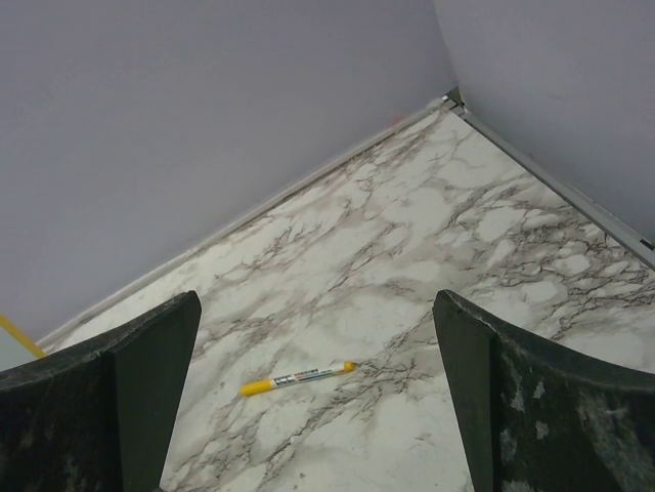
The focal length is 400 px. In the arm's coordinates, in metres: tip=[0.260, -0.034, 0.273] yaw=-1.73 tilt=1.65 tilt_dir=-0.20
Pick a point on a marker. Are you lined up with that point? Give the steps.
Marker: at (264, 384)
Spot straight below the gripper: (474, 482)
Offset right in the image ≈ -0.206 m
Offset up in the image ≈ 0.124 m
Image right, in the arm's axes = (cos(yaw), sin(yaw)) = (cos(-1.73), sin(-1.73)) = (-0.159, -0.987)
Image up, in the arm's axes = (-sin(yaw), cos(yaw)) = (0.987, -0.159)
Move = offset right * image right + offset up * image up = -0.206 * (-0.159, -0.987) + 0.124 * (0.987, -0.159) = (0.155, 0.184) m
Target = tip + move = (0.260, -0.034) + (0.155, 0.184) = (0.415, 0.150) m
Length of the move = sqrt(0.155^2 + 0.184^2) = 0.241 m
Lined up (within 0.02 m)? 0.241 >= 0.02, so no
